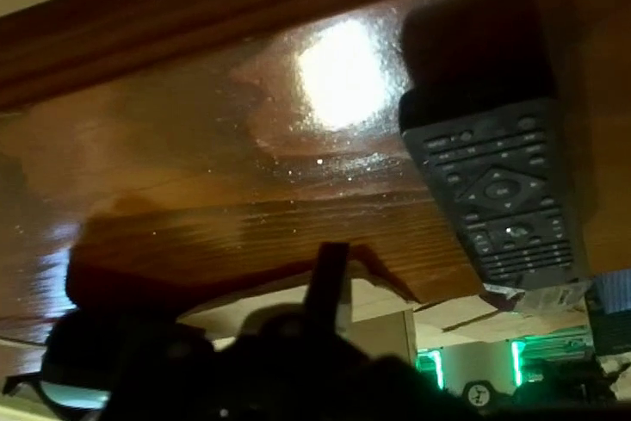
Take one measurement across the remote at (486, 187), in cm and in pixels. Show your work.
True size ≈ 5.2 cm
Opposite edges: (433, 197), (568, 172)
Apparent size = sqrt((568 - 433)^2 + (197 - 172)^2) = 137 px
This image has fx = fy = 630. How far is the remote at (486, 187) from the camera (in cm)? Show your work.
Distance from the camera = focal length * true size / apparent size = 630 * 5.2 / 137 = 23.9 cm
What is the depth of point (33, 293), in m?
0.362
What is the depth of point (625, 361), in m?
0.745
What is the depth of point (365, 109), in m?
0.241
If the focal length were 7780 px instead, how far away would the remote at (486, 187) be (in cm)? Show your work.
Distance from the camera = focal length * true size / apparent size = 7780 * 5.2 / 137 = 295.3 cm
